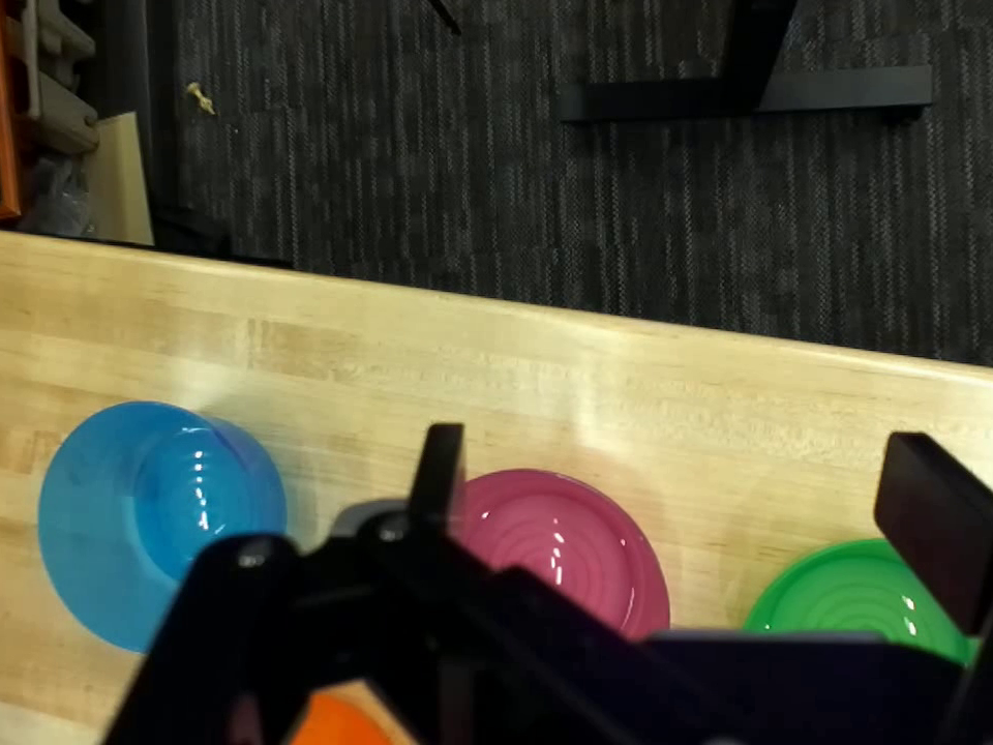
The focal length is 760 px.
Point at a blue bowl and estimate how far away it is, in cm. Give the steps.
Location: (160, 482)
Endpoints: (55, 586), (239, 429)
Size in pixels = sqrt((239 - 55)**2 + (586 - 429)**2) = 242 px
Real size ~ 11.8 cm
Distance = focal length * real size / size in pixels = 760 * 11.8 / 242 = 37.1 cm
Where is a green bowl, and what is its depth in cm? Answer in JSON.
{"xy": [850, 591], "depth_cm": 34.2}
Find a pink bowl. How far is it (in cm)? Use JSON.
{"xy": [538, 524], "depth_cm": 35.6}
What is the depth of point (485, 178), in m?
1.363
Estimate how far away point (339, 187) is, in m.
1.418
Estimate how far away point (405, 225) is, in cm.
139.8
